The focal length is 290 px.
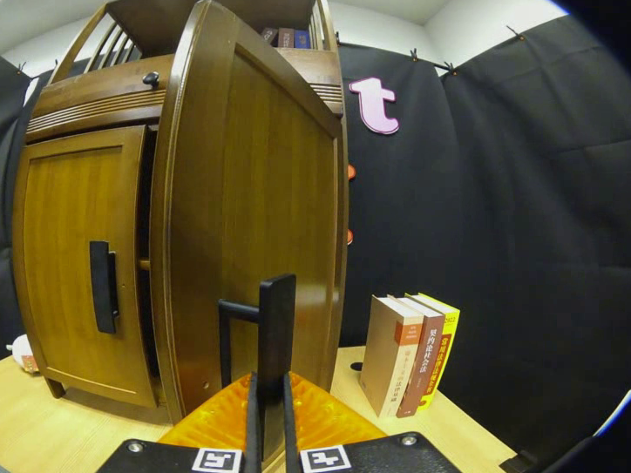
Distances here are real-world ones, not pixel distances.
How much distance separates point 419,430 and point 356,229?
31.26 inches

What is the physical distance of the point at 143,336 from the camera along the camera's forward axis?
0.361 metres

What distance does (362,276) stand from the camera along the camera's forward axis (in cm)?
105.5

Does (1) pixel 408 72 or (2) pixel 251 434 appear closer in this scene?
(2) pixel 251 434

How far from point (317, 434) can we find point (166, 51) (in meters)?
1.214

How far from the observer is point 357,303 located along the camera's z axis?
1.058m

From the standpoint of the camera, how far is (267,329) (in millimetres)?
117

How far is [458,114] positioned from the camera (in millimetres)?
1130

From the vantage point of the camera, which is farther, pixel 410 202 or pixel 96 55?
pixel 410 202

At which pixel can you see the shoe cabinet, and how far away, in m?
[90, 105], 0.318 m

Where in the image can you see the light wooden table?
(3, 428)

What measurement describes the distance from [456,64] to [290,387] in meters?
1.758

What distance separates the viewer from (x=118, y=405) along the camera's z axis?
0.420 metres

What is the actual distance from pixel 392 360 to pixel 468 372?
2.439 ft

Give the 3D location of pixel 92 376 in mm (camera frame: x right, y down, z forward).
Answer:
(-403, 307, 335)

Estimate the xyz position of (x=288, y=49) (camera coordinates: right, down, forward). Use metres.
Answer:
(-0.028, -0.372, 0.385)

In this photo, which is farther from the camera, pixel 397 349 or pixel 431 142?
pixel 431 142

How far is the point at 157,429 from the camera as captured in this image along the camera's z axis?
380 mm

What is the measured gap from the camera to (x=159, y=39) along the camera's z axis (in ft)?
2.143
